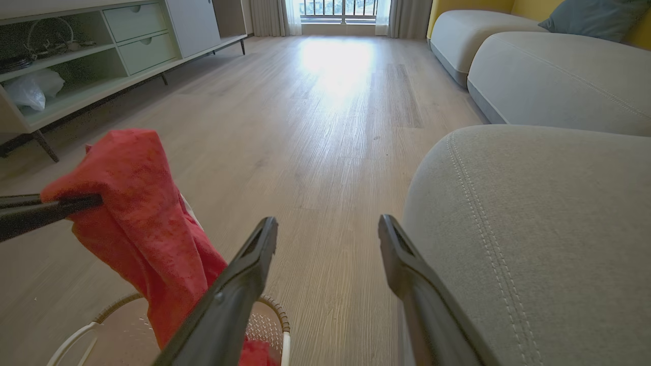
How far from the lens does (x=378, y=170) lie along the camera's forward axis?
2.949 ft

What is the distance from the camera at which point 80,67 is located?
1223 mm

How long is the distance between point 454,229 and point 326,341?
34.1 centimetres

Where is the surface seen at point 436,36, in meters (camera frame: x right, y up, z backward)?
(0.923, 1.207, -2.059)

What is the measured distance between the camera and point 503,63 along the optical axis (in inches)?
39.78

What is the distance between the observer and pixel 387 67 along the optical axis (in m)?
1.943

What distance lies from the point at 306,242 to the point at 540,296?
52.2 centimetres

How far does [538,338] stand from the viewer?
0.159 m

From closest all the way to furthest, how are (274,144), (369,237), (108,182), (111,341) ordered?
1. (108,182)
2. (111,341)
3. (369,237)
4. (274,144)

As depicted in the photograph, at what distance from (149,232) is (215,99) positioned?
4.813ft

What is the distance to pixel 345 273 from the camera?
1.913 feet

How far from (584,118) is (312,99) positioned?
45.46 inches

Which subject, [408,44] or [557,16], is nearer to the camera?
[557,16]

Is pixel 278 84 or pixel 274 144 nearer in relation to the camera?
pixel 274 144

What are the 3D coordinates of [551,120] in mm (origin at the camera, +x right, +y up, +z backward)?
(643, 178, -700)

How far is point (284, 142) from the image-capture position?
1067 millimetres

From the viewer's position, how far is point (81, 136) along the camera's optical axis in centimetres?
116.4

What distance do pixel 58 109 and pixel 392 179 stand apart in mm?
1323

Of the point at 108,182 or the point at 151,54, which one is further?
the point at 151,54

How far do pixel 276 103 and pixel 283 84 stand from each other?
0.360 meters

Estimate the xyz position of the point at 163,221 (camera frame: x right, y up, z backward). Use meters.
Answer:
(-0.145, -0.034, -0.226)

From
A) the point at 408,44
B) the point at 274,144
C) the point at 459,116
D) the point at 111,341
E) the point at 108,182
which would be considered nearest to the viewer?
the point at 108,182

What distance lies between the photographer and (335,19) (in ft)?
10.563
